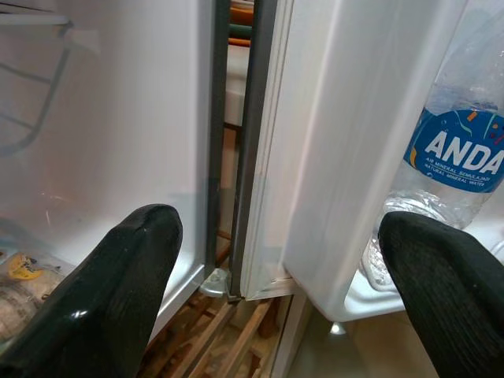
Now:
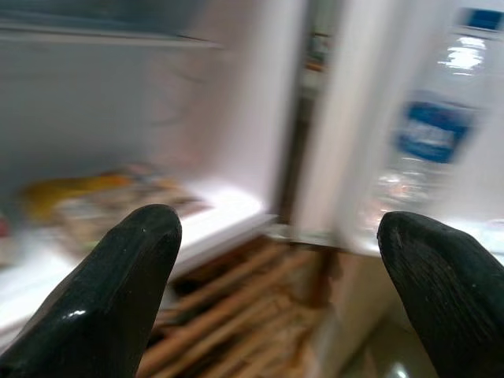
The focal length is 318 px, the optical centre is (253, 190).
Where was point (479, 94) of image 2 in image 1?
out of view
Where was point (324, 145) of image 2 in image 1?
[276, 167]
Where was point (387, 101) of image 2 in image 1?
[389, 98]
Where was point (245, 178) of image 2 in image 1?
hidden
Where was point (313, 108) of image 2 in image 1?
[249, 110]
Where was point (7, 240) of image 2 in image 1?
out of view
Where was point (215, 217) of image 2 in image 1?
hidden
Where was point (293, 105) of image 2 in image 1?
[213, 108]
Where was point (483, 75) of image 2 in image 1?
out of view
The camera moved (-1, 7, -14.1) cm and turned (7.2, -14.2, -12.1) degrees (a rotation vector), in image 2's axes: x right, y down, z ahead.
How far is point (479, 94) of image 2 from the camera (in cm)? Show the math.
Same point in image 1: out of view, so can't triangulate
Estimated depth ≈ 26.1 cm
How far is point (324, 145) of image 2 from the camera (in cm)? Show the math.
Same point in image 1: (276, 167)
Lens distortion: small
With the camera's turn undone = (276, 167) rotated by (-7.2, 14.2, 12.1) degrees = (358, 221)
Shift in y = 221 - 145 = 76 px
Pixels from centre = 221 - 190 = 31 px
Depth = (focal length * move down - pixels from centre * move ahead) / shift = (318 * 7 - 31 * (-14.1)) / 76 = (2226 - (-437.1)) / 76 = 2663.1 / 76 = 35.0 cm
